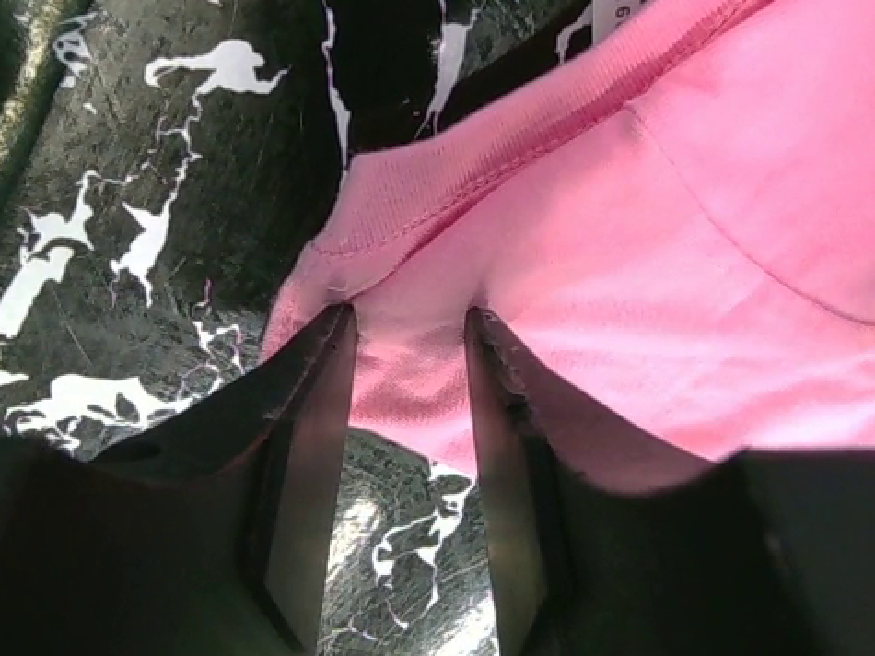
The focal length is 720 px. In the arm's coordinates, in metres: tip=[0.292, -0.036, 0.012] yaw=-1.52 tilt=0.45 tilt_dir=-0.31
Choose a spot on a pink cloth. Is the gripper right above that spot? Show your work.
Pink cloth: pixel (728, 210)
Where the gripper would land: (404, 328)
Gap right in the picture ≈ 0.064 m
Gap up in the picture ≈ 0.025 m
Picture right, in the arm's axes = (cos(yaw), sin(yaw)) = (cos(-1.52), sin(-1.52)) = (0.051, -0.999)
Picture up, in the arm's axes = (-sin(yaw), cos(yaw)) = (0.999, 0.051)
Move = gap right * picture right + gap up * picture up = 0.064 * (0.051, -0.999) + 0.025 * (0.999, 0.051) = (0.028, -0.063) m
Target = tip + move = (0.292, -0.036) + (0.028, -0.063) = (0.320, -0.099) m
Distance to move = sqrt(0.028^2 + (-0.063)^2) = 0.069 m
Lined up (within 0.02 m)? 0.069 >= 0.02, so no
